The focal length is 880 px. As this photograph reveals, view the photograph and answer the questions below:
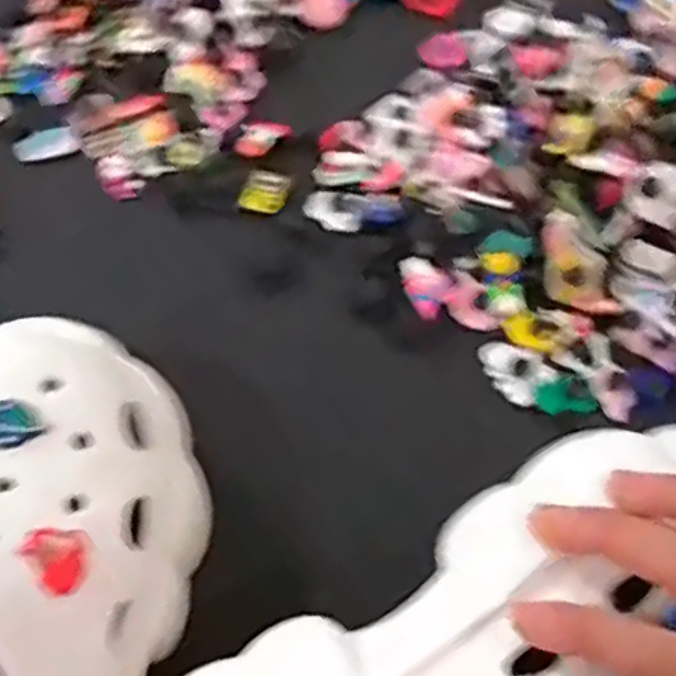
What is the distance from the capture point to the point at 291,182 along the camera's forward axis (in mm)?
489

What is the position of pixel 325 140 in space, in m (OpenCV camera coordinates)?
(-0.007, -0.111, 0.507)

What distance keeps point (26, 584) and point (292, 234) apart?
0.24 meters

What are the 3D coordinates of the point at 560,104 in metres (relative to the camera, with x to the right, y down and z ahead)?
(0.127, -0.133, 0.517)

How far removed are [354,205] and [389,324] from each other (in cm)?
7.5

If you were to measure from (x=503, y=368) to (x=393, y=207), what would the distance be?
107 millimetres

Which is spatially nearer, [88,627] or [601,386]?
[88,627]

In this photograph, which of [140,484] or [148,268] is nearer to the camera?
[140,484]

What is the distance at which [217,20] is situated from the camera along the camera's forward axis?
0.54 meters

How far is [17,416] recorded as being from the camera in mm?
328

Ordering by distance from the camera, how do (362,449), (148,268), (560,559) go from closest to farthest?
1. (560,559)
2. (362,449)
3. (148,268)

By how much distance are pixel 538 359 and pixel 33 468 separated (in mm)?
250

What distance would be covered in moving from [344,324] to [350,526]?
0.348 feet

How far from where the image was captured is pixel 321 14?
1.824ft

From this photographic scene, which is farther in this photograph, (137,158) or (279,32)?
(279,32)

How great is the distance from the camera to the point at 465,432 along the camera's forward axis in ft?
1.41

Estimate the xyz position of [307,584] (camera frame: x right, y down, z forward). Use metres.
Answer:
(-0.013, 0.107, 0.376)

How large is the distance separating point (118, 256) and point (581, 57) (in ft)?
1.00

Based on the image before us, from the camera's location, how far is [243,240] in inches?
18.46

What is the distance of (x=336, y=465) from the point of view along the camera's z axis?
41.0cm

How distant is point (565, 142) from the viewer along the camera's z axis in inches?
19.48

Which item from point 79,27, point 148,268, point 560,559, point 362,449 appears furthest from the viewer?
point 79,27

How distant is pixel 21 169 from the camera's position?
1.596 ft
